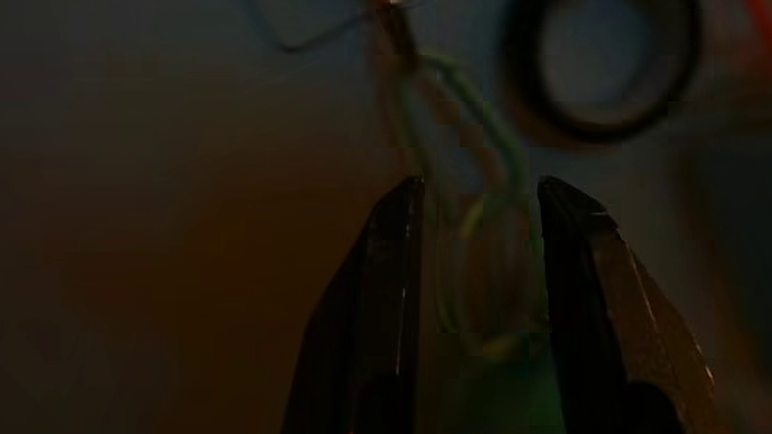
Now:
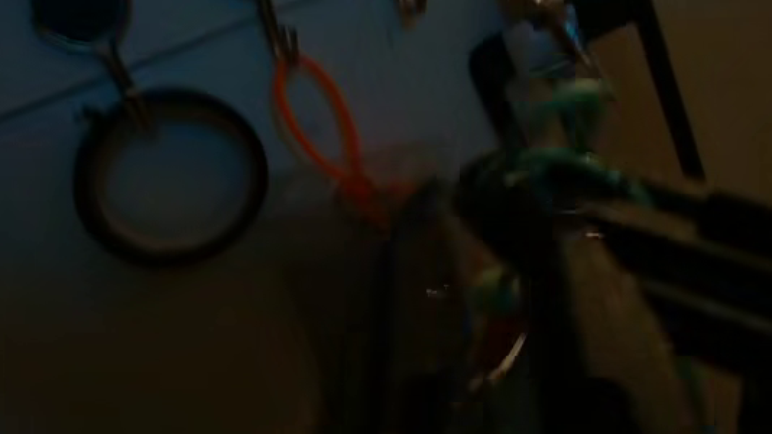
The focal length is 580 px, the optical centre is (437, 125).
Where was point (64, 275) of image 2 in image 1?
[493, 149]
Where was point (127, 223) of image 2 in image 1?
[556, 94]
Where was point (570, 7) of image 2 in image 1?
out of view
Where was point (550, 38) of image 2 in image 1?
out of view
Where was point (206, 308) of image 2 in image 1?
[621, 194]
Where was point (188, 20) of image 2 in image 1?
out of view
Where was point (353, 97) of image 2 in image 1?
out of view
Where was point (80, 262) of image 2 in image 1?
[507, 136]
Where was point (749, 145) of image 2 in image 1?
out of view
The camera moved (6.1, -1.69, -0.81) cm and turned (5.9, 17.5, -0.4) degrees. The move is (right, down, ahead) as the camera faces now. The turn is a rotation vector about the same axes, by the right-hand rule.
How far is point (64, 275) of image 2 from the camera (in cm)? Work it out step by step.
Same point in image 1: (493, 149)
Lens distortion: small
Without the rotation = (493, 149) rotated by (-5.9, -17.5, 0.4) degrees = (313, 211)
Disparity in x = 313 - 64 = 249 px
Pixels from centre = 313 - 437 = -124 px
Depth = (focal length * move right - pixels from centre * move ahead) / disparity = (580 * 6.1 - (-124) * (-0.81)) / 249 = (3538 - 100.44) / 249 = 3437.56 / 249 = 13.8 cm
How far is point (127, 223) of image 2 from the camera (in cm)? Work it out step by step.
Same point in image 1: (556, 94)
Lens distortion: small
Without the rotation = (556, 94) rotated by (-5.9, -17.5, 0.4) degrees = (377, 154)
Disparity in x = 377 - 127 = 250 px
Pixels from centre = 377 - 437 = -60 px
Depth = (focal length * move right - pixels from centre * move ahead) / disparity = (580 * 6.1 - (-60) * (-0.81)) / 250 = (3538 - 48.6) / 250 = 3489.4 / 250 = 14.0 cm
